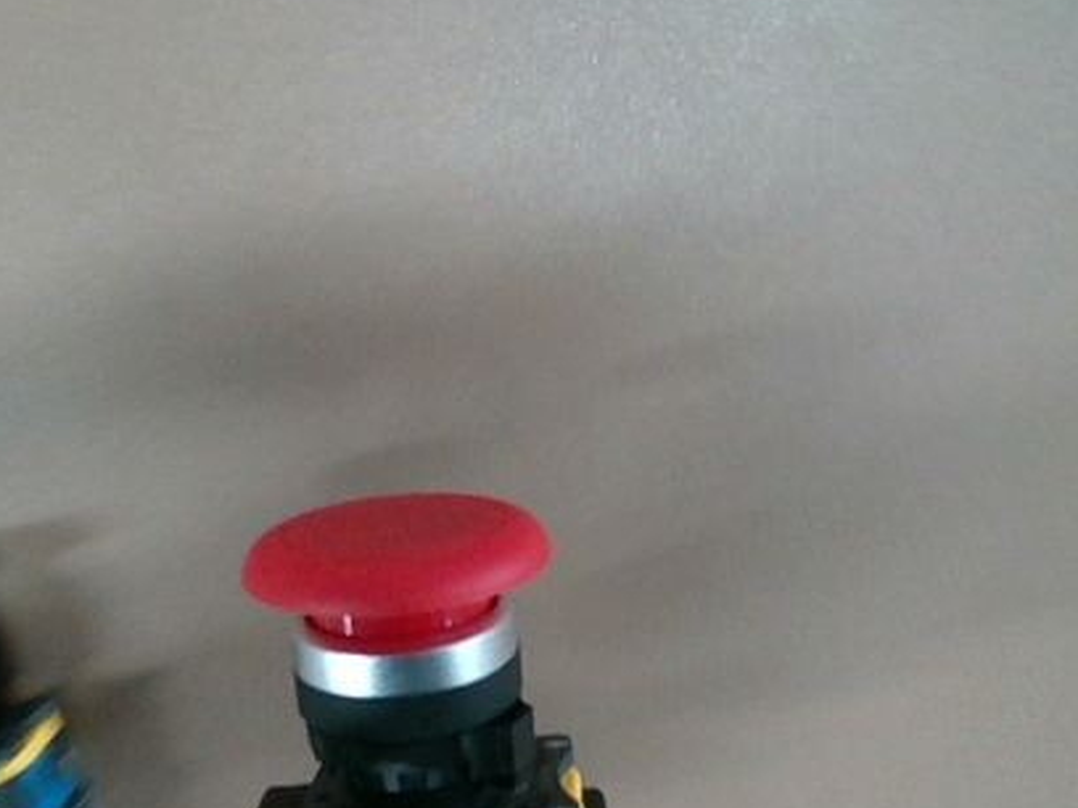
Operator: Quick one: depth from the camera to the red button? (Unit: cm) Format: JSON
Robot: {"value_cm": 12.6}
